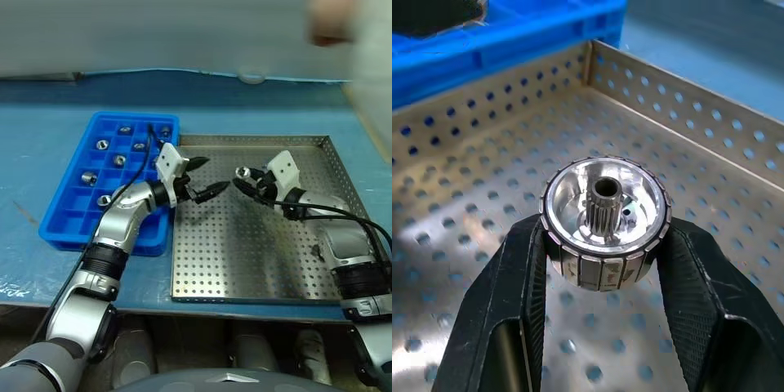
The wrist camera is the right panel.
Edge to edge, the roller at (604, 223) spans 3.3 centimetres.
